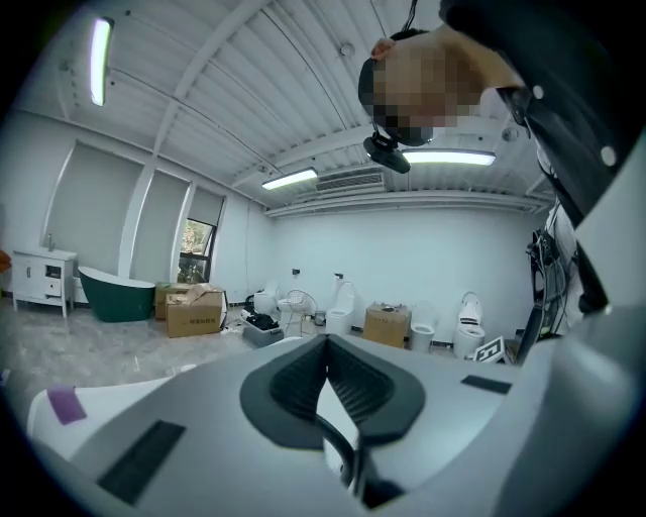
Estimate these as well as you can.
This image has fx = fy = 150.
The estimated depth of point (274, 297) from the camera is 331 centimeters.
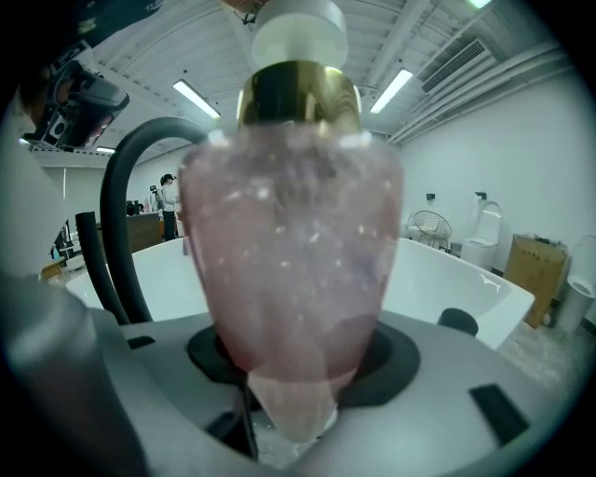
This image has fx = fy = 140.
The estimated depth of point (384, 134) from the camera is 295 centimeters.
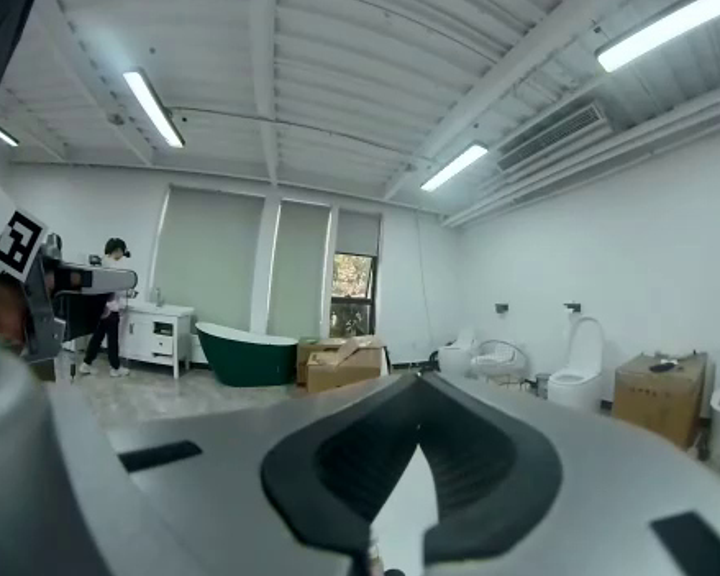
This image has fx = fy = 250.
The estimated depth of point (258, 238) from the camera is 363 centimeters.
